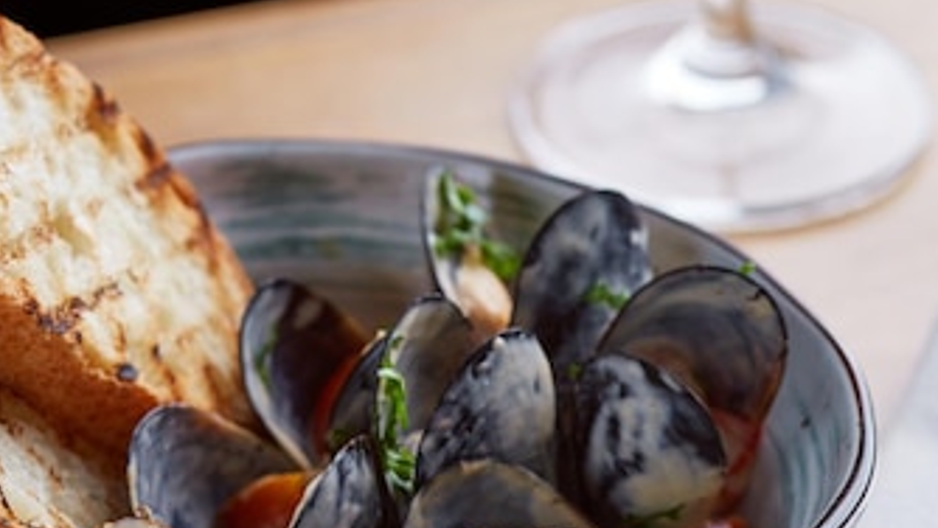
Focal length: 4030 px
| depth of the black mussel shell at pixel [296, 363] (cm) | 72.7 |
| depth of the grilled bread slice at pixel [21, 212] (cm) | 70.0 |
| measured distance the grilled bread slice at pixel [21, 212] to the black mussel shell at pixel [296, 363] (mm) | 61 |
